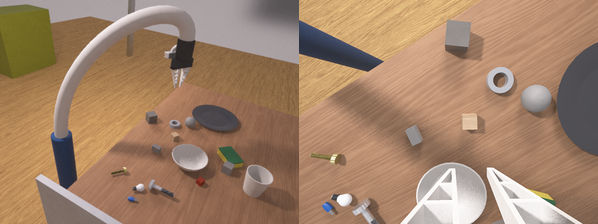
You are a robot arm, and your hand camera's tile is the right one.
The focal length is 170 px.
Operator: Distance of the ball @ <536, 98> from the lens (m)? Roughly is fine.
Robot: It's 0.33 metres away.
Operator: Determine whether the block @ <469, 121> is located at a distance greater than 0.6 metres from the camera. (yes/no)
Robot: no
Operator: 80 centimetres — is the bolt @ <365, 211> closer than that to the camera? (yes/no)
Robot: yes
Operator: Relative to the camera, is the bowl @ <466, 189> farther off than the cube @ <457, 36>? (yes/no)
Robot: yes
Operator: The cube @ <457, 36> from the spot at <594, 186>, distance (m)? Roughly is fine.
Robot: Close to 0.46 metres.
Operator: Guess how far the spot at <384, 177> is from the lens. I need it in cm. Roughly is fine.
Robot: Around 41 centimetres.
